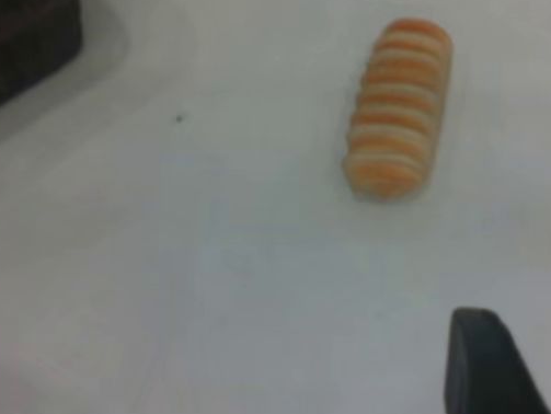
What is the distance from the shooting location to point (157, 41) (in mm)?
575

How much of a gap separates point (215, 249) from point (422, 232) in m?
0.148

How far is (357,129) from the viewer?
46.8 centimetres

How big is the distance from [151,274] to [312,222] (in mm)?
121

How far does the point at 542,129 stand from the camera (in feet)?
1.596

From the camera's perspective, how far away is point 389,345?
435mm

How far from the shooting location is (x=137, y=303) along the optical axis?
0.473 metres

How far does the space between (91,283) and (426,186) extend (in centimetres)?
25.1

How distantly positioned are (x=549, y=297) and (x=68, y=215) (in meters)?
0.348

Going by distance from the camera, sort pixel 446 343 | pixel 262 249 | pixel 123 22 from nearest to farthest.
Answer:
pixel 446 343
pixel 262 249
pixel 123 22

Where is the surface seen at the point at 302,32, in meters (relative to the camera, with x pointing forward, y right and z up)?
(0.558, 0.023, 0.147)

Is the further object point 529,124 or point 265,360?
point 529,124

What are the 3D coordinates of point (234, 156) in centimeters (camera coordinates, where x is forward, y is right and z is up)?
(51.4, -3.1, 3.9)

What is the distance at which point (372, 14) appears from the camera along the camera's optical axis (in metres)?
0.555

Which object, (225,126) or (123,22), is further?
(123,22)

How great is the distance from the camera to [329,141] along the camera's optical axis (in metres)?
0.508

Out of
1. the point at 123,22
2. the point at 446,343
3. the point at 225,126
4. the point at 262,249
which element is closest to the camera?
the point at 446,343

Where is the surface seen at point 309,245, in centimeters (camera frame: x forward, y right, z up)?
(47.3, 2.4, -2.8)

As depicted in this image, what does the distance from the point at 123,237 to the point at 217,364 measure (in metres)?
0.122

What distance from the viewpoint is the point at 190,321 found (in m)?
0.462

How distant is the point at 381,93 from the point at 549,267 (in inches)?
6.47

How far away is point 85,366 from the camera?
459mm
